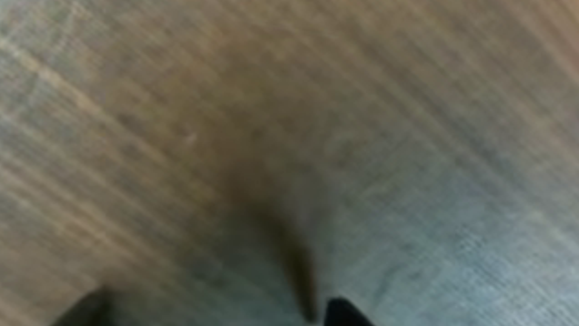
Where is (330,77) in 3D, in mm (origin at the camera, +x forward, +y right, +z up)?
(91, 6, 13)

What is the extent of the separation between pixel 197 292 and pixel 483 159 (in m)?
0.052

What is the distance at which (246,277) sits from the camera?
0.327 ft

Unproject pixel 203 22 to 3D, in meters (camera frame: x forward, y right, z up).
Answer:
(0.084, -0.013, 0.020)

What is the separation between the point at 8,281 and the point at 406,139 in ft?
0.222

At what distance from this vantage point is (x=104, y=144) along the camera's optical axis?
87 mm

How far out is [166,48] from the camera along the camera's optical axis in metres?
0.084

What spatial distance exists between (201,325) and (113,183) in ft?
0.096

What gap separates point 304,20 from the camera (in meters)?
0.087

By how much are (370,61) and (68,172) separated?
0.049 meters

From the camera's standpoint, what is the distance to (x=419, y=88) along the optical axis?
95 mm

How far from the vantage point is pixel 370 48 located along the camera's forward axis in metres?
0.091

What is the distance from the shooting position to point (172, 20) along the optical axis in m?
0.083

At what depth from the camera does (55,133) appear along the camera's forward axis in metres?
0.085

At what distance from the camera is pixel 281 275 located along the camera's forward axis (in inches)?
3.97

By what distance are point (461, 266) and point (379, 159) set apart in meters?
0.026

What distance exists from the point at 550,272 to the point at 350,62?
5.5 centimetres

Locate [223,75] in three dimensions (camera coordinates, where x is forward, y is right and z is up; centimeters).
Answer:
(8.7, -1.0, 1.3)
